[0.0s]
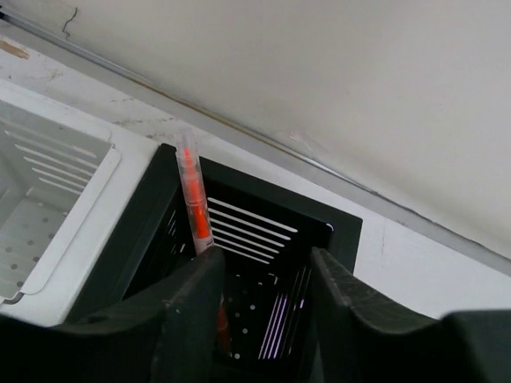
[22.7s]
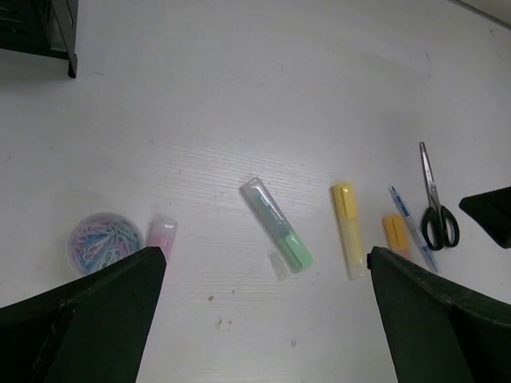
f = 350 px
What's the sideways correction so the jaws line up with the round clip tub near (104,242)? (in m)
left: 0.141
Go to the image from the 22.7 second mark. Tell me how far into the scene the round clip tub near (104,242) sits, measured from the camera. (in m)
0.288
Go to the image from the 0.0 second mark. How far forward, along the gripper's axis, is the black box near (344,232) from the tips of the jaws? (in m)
0.018
